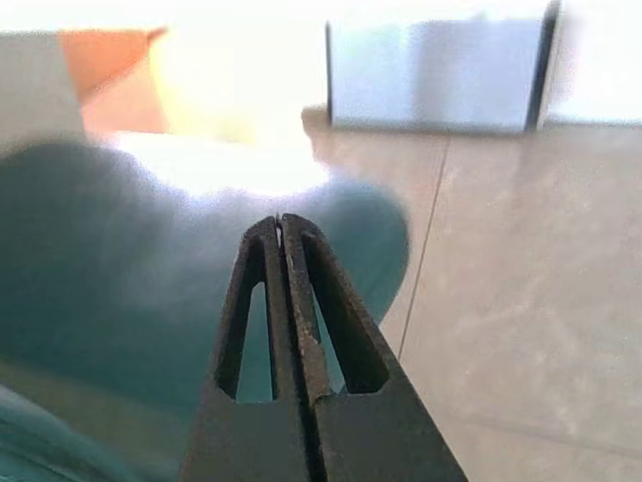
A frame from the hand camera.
- camera range to point x=526, y=317 (meters): 1.18
- distance from point x=464, y=118 to point x=389, y=134 (meters): 0.23
- sensor-to-point x=582, y=15 distance (meters): 1.69
- camera range to point x=632, y=365 (meters): 1.08
- point x=487, y=156 distance from lens (meters): 1.72
- dist point x=526, y=317 to point x=487, y=156 (meters): 0.67
- est. distance point x=582, y=15 to point x=357, y=152 (meters): 0.72
